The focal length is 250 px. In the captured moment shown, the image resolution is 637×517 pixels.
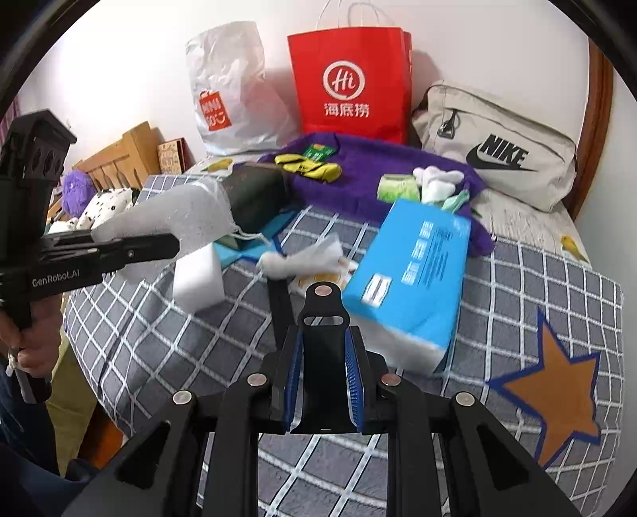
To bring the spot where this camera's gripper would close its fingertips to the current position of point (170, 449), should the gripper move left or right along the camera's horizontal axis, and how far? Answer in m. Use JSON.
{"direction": "left", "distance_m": 0.041}

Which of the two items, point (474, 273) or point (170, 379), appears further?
point (474, 273)

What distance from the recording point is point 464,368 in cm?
17.5

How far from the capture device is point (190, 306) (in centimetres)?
22.3

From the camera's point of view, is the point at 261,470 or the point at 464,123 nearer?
the point at 261,470

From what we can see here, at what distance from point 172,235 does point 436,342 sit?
0.652 ft

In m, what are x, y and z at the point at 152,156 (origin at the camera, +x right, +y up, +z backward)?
(-0.707, 0.472, -0.747)

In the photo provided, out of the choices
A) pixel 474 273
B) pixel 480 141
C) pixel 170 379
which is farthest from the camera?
pixel 480 141

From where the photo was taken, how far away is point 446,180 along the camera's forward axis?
303 millimetres

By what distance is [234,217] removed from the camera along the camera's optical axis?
268mm

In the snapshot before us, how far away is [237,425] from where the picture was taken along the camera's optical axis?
56 mm

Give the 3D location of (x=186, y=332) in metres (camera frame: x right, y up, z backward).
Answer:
(-0.145, -0.065, -0.225)

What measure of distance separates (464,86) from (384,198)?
1.009 feet

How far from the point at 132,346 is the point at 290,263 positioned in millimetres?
214

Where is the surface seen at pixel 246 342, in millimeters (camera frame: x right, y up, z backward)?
(-72, -67, -215)

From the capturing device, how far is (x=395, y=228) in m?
0.219

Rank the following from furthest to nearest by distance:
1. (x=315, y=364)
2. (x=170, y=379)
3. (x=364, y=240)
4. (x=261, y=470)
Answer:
(x=364, y=240)
(x=170, y=379)
(x=261, y=470)
(x=315, y=364)

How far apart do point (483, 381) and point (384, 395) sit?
156 mm

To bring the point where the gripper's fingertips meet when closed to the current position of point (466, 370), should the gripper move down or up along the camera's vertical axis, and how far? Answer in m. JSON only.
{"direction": "down", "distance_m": 0.049}

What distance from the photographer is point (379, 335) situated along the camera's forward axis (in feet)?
0.554

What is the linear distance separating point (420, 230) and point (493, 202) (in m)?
0.247

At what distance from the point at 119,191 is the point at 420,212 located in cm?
145.4

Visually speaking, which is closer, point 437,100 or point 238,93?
point 437,100

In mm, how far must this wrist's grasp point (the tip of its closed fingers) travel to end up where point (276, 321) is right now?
105

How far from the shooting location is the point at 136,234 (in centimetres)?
13.5

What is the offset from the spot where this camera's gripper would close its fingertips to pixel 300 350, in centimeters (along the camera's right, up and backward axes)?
(-1.2, -0.1, 1.9)

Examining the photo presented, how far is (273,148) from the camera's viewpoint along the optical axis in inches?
19.89
